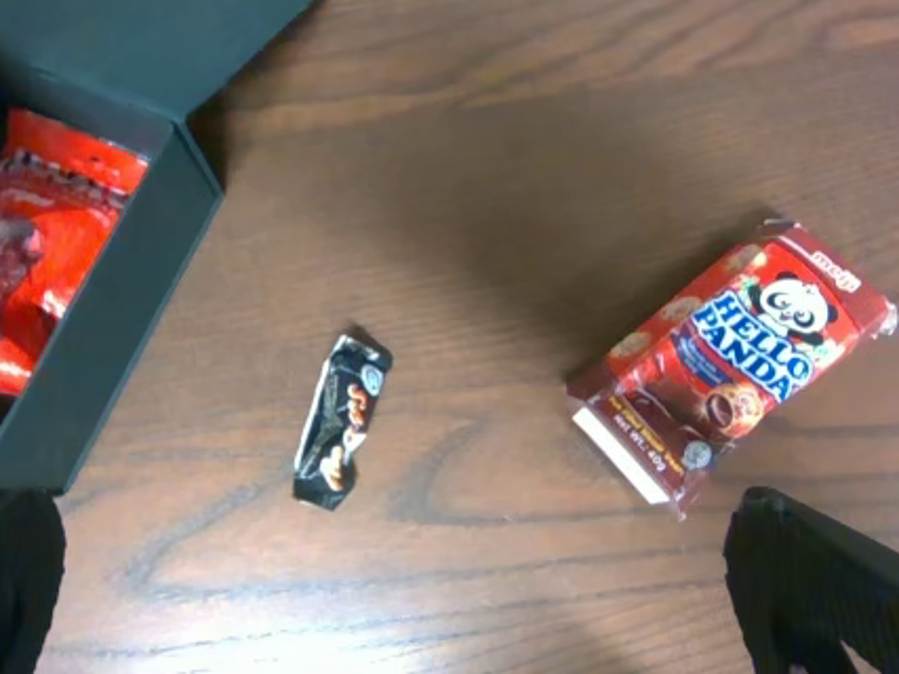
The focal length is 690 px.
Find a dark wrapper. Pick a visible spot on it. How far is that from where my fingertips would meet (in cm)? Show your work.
Where the fingertips would meet: pixel (390, 542), depth ≈ 9.5 cm
Dark wrapper: pixel (358, 365), depth ≈ 34.0 cm
Ahead = object depth − fingertip depth = 34.0 − 9.5 = 24.5 cm
Right of the fingertips ≈ -1.6 cm
Down from the fingertips ≈ 0.2 cm
Total distance = √(ahead² + right² + down²) = √(24.5² + (-1.6)² + 0.2²) = 24.6 cm
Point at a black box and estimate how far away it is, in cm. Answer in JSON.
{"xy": [114, 11], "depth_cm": 33.7}
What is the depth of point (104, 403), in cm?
34.6
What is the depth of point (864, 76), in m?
0.40
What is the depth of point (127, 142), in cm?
34.6
